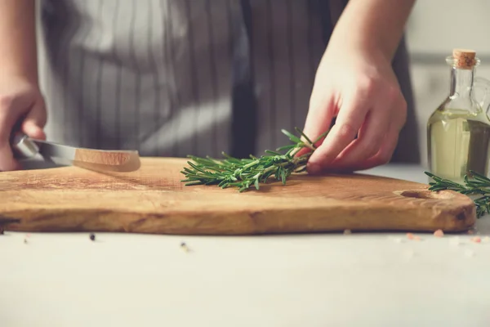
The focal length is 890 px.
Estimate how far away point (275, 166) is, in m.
0.936
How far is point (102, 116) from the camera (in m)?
1.273
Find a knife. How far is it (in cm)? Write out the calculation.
Pixel: (77, 154)
Edge pixels: (11, 144), (139, 163)
Apparent size = √((139 − 11)² + (163 − 144)²) = 129 px
True size ≈ 14.0 cm
Distance from the camera = focal length × true size ÷ apparent size = 890 × 14.0 ÷ 129 = 96.6 cm
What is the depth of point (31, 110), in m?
1.121
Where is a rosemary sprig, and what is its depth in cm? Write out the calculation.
Pixel: (251, 165)
Edge pixels: (182, 180), (327, 132)
Apparent size = √((327 − 182)² + (180 − 132)²) = 153 px
True size ≈ 16.1 cm
Distance from the camera = focal length × true size ÷ apparent size = 890 × 16.1 ÷ 153 = 93.7 cm
